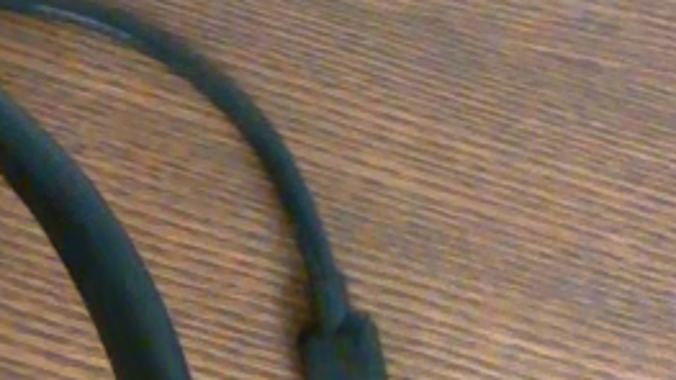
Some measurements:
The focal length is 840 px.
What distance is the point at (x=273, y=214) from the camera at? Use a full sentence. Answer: The camera is separated from the point at (x=273, y=214) by 172 millimeters.
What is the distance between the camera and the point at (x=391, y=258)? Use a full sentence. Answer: Along the camera's viewing axis, the point at (x=391, y=258) is 176 millimeters out.
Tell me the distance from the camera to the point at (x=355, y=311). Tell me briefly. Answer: The point at (x=355, y=311) is at a depth of 169 millimeters.
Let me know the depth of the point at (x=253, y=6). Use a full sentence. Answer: The range from the camera to the point at (x=253, y=6) is 176 millimeters.
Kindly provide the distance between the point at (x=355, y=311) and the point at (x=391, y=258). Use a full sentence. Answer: distance from the point at (x=355, y=311) to the point at (x=391, y=258) is roughly 14 millimeters
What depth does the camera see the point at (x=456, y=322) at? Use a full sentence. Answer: The estimated depth of the point at (x=456, y=322) from the camera is 177 millimeters.
